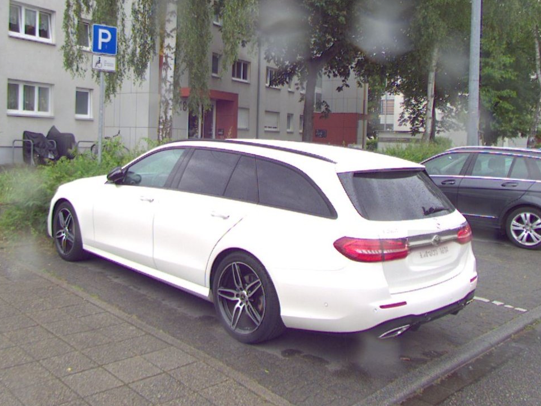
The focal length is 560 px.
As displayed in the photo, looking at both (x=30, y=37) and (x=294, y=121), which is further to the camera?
(x=294, y=121)

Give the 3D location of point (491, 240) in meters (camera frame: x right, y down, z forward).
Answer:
(3.40, 0.53, 9.23)

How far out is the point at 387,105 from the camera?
64758 millimetres

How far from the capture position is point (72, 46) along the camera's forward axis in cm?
1152

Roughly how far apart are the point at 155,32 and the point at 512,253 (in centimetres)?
955

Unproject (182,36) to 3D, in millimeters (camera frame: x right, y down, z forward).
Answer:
(-1992, -3622, 12285)

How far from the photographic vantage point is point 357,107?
136 ft

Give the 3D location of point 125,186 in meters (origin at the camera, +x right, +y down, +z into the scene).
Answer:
(-1.46, -0.15, 5.50)

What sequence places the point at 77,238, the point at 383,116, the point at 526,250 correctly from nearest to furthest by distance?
the point at 77,238 → the point at 526,250 → the point at 383,116

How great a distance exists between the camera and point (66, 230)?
6.36 meters

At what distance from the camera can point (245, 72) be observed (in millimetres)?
32317

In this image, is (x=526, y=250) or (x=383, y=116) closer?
(x=526, y=250)

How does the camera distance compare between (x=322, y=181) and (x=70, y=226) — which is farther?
(x=70, y=226)

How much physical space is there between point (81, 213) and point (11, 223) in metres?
1.65

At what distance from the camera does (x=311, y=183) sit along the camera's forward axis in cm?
413

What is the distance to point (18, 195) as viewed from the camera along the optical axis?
7.53 metres

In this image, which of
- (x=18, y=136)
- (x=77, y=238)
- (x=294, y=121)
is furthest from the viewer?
(x=294, y=121)

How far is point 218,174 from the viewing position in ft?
15.5

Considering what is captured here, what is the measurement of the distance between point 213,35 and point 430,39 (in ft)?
29.2

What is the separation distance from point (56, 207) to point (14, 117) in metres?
13.9

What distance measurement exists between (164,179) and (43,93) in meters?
17.1

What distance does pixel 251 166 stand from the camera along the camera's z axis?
4.48 meters

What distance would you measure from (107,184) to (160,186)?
32.0 inches
